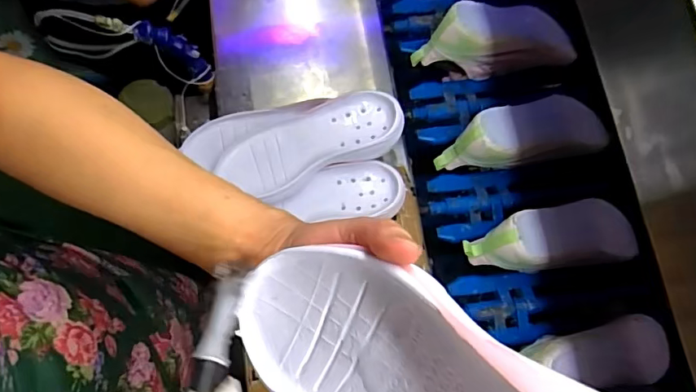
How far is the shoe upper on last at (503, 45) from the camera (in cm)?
65.1
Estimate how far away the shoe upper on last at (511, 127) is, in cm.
62.2
